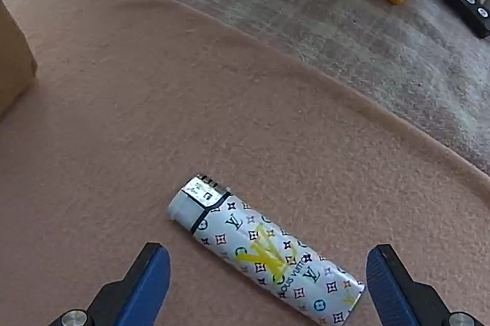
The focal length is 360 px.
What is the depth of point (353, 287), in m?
0.13
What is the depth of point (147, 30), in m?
0.18
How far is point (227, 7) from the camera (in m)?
0.20
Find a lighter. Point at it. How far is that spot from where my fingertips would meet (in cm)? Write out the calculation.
Where the fingertips would meet: pixel (269, 254), depth ≈ 12.9 cm
Lighter: pixel (265, 252), depth ≈ 13.0 cm
Ahead = object depth − fingertip depth = 13.0 − 12.9 = 0.1 cm
Right of the fingertips ≈ -0.1 cm
Down from the fingertips ≈ -0.1 cm
Distance = √(ahead² + right² + down²) = √(0.1² + (-0.1)² + (-0.1)²) = 0.2 cm
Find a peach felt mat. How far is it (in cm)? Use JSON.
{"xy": [323, 113], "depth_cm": 16.9}
